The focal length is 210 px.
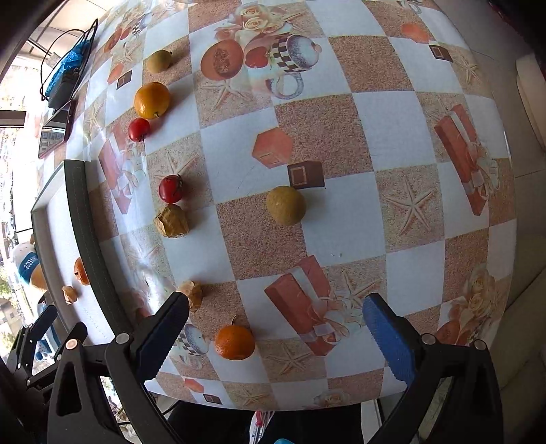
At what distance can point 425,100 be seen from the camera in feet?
0.454

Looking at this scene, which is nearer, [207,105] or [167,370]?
[207,105]

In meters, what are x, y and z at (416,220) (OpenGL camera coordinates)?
(0.133, 0.013, -0.166)

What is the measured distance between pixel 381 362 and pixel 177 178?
30.2 cm

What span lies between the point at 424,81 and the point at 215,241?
0.907 ft

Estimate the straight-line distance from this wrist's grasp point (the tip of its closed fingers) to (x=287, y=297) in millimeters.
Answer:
75

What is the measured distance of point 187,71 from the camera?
16.5 cm

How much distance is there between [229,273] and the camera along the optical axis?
0.202m

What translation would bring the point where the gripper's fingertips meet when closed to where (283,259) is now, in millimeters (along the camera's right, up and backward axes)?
(6, 12, -62)

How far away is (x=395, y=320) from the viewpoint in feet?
0.259

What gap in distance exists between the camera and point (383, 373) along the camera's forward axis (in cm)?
20.0

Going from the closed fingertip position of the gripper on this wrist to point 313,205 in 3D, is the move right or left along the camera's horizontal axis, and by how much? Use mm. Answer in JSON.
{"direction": "right", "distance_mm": 31}

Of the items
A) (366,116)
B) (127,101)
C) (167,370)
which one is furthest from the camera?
(167,370)

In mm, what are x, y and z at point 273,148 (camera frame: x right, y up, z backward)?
(-1, 74, -173)

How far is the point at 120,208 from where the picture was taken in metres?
0.207

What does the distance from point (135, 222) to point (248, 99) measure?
0.183 m

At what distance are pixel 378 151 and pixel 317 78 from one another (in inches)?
3.46

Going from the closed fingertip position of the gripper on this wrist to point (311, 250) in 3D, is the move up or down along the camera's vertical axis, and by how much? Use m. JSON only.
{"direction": "up", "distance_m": 0.021}

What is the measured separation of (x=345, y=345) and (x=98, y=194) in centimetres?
36.7

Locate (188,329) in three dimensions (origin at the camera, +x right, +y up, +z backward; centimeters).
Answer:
(-10.8, -11.9, -22.6)

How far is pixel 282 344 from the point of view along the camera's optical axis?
0.211 m

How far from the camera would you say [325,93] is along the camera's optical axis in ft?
0.510

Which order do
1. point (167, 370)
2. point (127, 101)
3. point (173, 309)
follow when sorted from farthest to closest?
point (167, 370) > point (127, 101) > point (173, 309)

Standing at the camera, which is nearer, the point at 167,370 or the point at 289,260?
the point at 289,260

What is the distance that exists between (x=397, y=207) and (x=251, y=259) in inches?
5.66

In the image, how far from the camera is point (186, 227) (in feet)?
0.610
